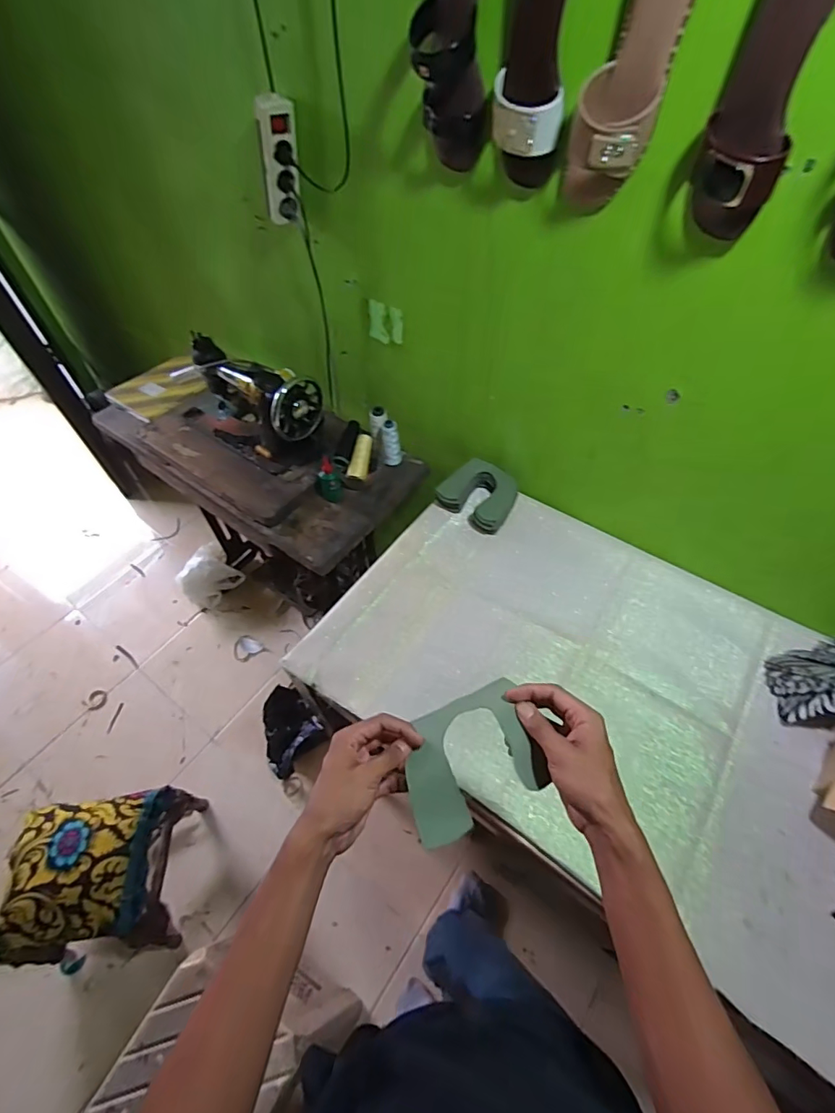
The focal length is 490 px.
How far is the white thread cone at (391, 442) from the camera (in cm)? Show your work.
Edges: (391, 419), (393, 467)
Physical size: about 11.2 cm
Size in the image = sqrt((393 - 391)^2 + (467 - 419)^2) = 48 px
Depth = focal length * physical size / size in the image = 490 * 11.2 / 48 = 114.3 cm
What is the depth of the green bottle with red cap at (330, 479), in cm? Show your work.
Edges: (331, 460), (324, 499)
Physical size: about 9.0 cm
Size in the image = sqrt((331 - 324)^2 + (499 - 460)^2) = 40 px
Depth = focal length * physical size / size in the image = 490 * 9.0 / 40 = 110.2 cm
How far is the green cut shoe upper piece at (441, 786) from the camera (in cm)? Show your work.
Edges: (411, 812), (541, 751)
Physical size: about 13.9 cm
Size in the image = sqrt((541 - 411)^2 + (812 - 751)^2) = 144 px
Depth = focal length * physical size / size in the image = 490 * 13.9 / 144 = 47.3 cm
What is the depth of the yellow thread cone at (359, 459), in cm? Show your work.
Edges: (368, 434), (355, 479)
Physical size: about 10.9 cm
Size in the image = sqrt((368 - 355)^2 + (479 - 434)^2) = 47 px
Depth = focal length * physical size / size in the image = 490 * 10.9 / 47 = 113.6 cm
